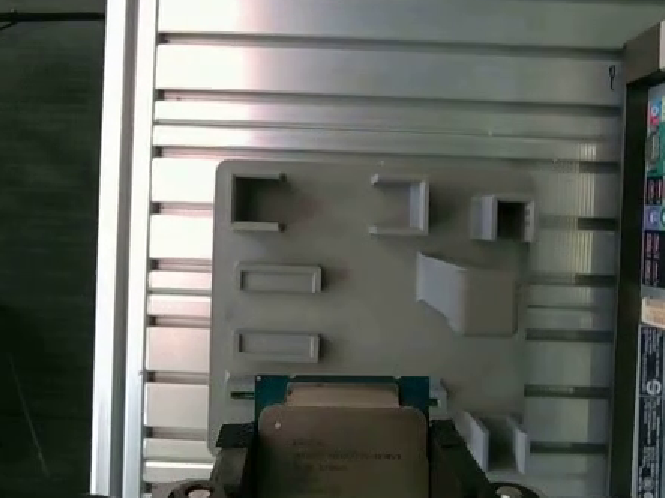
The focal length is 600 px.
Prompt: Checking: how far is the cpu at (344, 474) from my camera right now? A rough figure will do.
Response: around 6 in

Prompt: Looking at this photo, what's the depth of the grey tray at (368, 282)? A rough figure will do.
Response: around 16 in

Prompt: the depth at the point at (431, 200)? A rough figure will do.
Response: around 16 in

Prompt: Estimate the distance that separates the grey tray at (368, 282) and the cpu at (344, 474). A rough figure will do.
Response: around 10 in

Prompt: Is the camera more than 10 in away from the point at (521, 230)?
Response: yes

